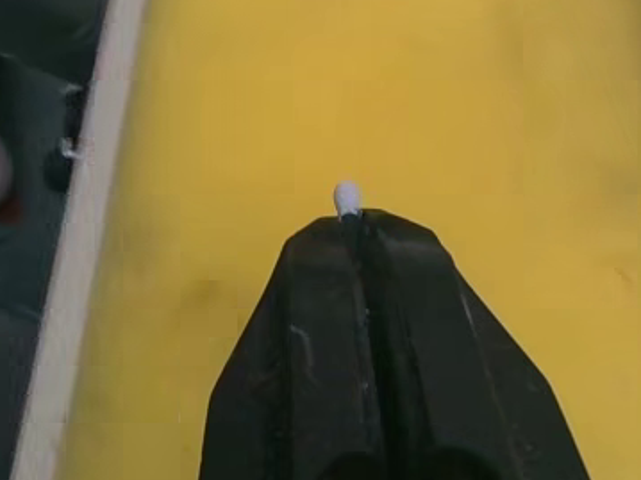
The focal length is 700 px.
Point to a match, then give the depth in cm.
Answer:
[347, 198], 10.5 cm

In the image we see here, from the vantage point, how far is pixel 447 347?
68mm

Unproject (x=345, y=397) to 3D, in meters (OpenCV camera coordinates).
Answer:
(0.002, 0.014, 0.065)

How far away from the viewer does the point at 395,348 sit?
2.78 inches

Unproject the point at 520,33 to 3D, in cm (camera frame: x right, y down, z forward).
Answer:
(5.1, -5.3, 17.5)

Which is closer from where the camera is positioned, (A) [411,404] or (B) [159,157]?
(A) [411,404]

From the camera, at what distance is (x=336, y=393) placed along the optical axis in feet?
0.214

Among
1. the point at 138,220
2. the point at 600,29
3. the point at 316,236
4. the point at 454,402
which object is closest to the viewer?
the point at 454,402

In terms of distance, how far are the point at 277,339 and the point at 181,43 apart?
0.354 feet

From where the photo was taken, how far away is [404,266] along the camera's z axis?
74mm

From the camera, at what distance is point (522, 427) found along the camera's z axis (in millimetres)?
66

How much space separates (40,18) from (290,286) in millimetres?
381

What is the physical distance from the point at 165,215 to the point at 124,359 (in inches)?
1.22

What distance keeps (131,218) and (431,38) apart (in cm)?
8.5

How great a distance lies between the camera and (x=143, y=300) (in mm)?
145

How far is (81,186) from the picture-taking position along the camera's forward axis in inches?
5.86

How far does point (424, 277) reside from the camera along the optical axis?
0.239 ft

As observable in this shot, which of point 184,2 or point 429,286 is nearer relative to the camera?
point 429,286
